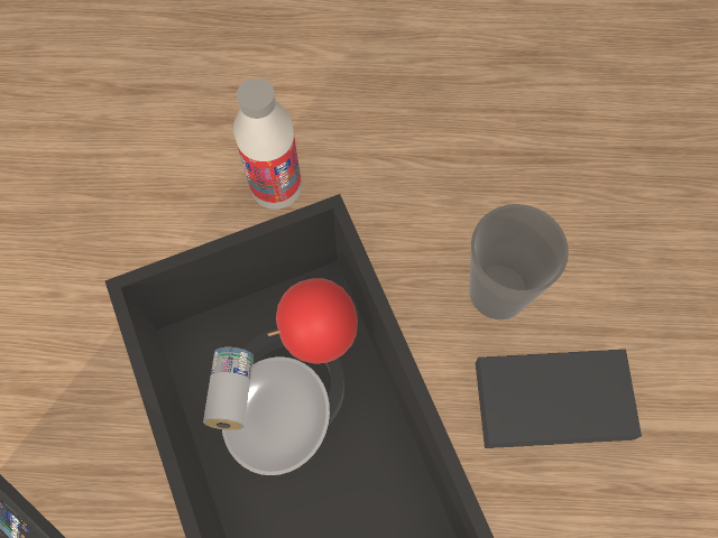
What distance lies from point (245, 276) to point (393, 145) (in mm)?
215

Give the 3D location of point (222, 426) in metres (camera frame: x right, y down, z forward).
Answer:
(-0.110, 0.127, 0.645)

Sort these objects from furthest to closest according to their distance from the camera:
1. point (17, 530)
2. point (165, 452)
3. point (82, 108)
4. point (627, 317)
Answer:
point (82, 108) → point (627, 317) → point (165, 452) → point (17, 530)

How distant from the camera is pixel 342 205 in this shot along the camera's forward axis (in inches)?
25.64

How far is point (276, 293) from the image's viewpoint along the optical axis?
2.455 feet

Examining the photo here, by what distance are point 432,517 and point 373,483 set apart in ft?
0.188

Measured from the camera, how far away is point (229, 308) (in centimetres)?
74.3

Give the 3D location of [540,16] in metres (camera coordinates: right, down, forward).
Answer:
(0.196, -0.274, 0.864)

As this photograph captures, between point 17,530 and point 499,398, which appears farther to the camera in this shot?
point 499,398

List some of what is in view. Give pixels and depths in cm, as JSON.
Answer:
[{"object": "cup", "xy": [514, 259], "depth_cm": 73.9}, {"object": "bottle", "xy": [267, 146], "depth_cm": 67.3}, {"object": "bowl", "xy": [281, 417], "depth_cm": 67.2}, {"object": "box", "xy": [557, 398], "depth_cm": 69.2}]

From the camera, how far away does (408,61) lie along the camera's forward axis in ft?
2.769

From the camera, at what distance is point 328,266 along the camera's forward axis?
0.758m

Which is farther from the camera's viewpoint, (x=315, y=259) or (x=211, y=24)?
(x=211, y=24)

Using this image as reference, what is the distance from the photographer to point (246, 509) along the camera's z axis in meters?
0.679

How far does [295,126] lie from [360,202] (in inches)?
4.30

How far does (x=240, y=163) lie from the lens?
2.629 feet

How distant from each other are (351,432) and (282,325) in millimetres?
121

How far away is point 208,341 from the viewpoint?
28.82 inches
